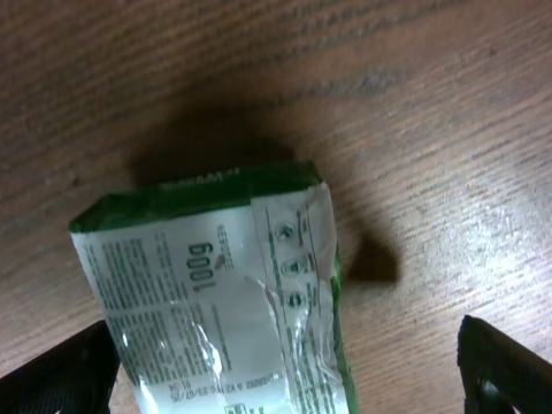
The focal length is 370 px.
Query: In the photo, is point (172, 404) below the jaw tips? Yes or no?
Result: Yes
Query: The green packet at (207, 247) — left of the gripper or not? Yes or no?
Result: Yes
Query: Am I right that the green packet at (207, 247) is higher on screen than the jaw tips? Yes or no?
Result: Yes
